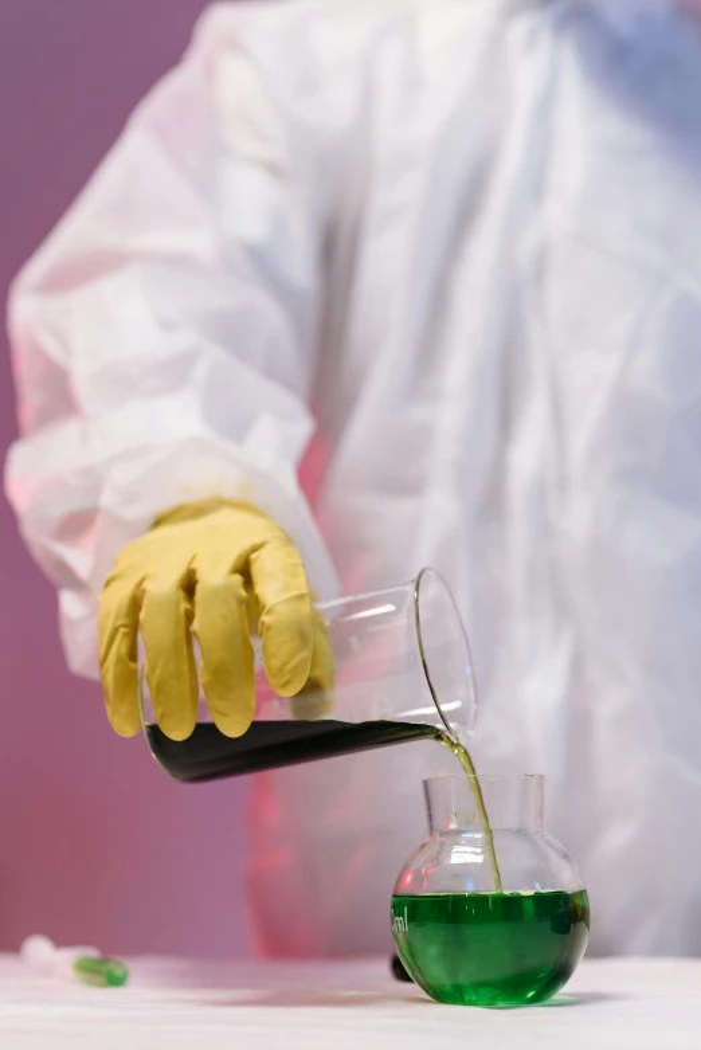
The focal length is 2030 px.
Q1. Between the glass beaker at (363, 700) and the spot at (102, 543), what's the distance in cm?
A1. Approx. 28.1 centimeters

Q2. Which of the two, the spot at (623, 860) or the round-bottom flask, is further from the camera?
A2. The spot at (623, 860)

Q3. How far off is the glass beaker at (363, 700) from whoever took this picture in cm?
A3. Approx. 89.2 centimeters

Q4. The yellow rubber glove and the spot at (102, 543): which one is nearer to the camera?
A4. The yellow rubber glove

